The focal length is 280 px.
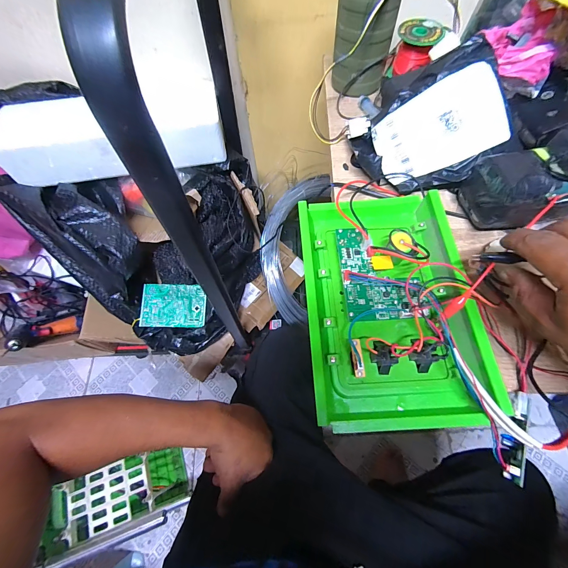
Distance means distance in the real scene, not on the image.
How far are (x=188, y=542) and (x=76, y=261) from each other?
2.060ft

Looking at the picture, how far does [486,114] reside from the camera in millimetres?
341

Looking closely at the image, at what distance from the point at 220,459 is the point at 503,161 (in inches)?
19.73

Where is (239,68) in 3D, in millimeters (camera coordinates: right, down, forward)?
(-102, -495, 652)

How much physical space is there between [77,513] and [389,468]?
33.08 inches

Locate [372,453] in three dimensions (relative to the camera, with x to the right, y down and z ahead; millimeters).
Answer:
(274, 526, 883)

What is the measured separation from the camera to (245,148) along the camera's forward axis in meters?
0.826

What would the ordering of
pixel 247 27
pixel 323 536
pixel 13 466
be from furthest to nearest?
pixel 247 27, pixel 323 536, pixel 13 466

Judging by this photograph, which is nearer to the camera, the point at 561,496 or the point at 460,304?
the point at 460,304

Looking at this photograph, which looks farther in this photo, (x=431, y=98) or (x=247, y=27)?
(x=247, y=27)

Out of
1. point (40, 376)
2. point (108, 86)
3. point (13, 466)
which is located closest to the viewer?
point (108, 86)

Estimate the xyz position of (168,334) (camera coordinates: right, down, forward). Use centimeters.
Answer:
(-31.0, 13.6, 76.5)

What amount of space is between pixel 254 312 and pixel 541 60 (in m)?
0.742

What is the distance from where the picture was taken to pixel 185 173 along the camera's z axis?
750mm

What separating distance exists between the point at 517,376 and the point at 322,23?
0.708m

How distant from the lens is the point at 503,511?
442 millimetres

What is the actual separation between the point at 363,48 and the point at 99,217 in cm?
63.6

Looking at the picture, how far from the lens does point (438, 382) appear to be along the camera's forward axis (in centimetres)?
28.7

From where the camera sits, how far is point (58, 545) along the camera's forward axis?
0.673m

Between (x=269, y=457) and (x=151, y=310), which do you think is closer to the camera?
(x=269, y=457)

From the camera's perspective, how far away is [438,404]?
0.927 feet

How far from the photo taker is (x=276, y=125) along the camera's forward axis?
765 millimetres

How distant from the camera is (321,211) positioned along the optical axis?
36.6cm
